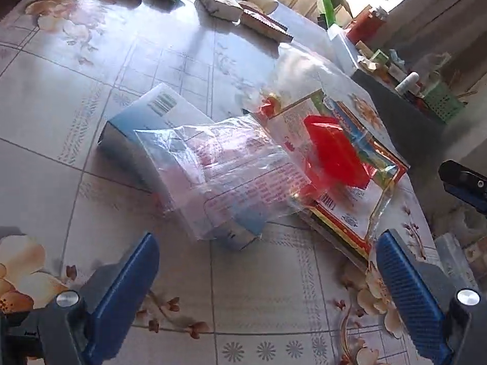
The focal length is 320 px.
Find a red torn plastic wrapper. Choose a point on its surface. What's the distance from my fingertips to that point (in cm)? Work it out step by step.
Where the fingertips would meet: pixel (268, 236), depth ≈ 13.1 cm
Red torn plastic wrapper: pixel (340, 160), depth ≈ 34.1 cm
Forward = object depth - fingertip depth = 34.1 - 13.1 = 21.0 cm
Right of the fingertips ≈ 7.8 cm
Down from the fingertips ≈ -2.6 cm
Straight-line distance = sqrt(forward^2 + right^2 + down^2) = sqrt(21.0^2 + 7.8^2 + (-2.6)^2) = 22.6 cm
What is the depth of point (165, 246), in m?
0.186
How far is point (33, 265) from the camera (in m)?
0.126
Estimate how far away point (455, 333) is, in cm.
6.2
